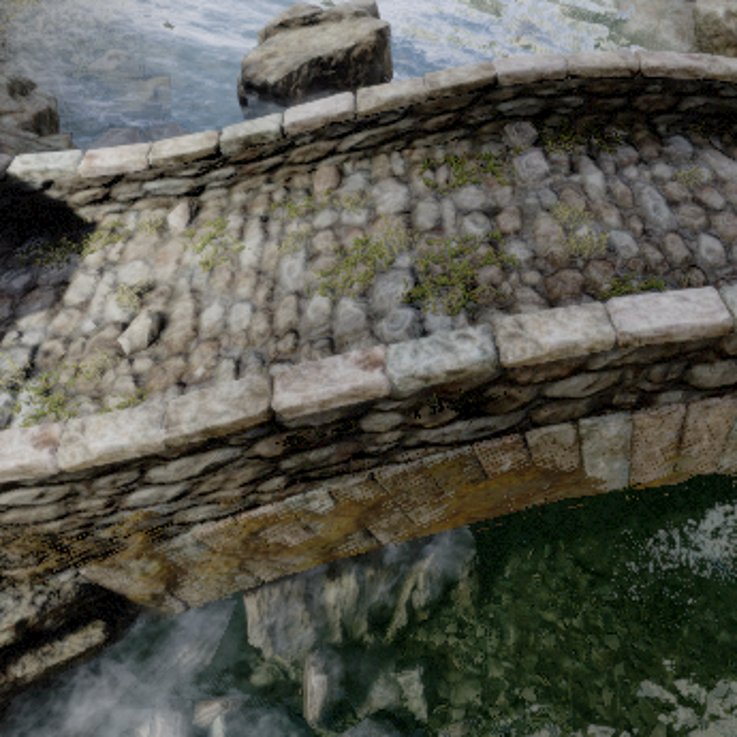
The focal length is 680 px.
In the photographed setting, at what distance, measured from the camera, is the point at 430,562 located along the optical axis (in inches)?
280

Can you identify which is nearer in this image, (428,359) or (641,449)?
(428,359)

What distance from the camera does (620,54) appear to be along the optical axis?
6.51m

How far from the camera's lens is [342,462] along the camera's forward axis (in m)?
4.90

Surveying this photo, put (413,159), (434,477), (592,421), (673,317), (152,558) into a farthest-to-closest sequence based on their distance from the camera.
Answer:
1. (413,159)
2. (152,558)
3. (434,477)
4. (592,421)
5. (673,317)

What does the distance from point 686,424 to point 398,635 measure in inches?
160

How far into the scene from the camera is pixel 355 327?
5.59 m

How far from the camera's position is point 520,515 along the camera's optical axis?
8552 millimetres

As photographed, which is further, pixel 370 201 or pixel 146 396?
pixel 370 201

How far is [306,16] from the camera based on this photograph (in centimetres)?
1483

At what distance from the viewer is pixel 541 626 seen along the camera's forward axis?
24.8 ft

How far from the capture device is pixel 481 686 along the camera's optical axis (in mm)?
7064

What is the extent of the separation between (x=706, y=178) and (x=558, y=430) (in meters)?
3.41

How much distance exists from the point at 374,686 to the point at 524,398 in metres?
3.87

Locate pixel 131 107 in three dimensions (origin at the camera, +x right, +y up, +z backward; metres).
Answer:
(-4.38, 5.00, -13.92)

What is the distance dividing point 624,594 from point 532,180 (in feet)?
16.3

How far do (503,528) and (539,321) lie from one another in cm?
486

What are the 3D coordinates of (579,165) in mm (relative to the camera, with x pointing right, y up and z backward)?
(2111, 2016, -6448)

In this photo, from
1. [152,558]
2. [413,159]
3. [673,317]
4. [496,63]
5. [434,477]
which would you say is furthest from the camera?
[413,159]

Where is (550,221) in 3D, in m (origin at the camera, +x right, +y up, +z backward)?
(1.63, 1.31, -5.85)

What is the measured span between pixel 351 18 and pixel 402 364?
1302cm

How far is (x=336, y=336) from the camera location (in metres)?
5.60

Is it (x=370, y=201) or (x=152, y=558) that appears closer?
(x=152, y=558)
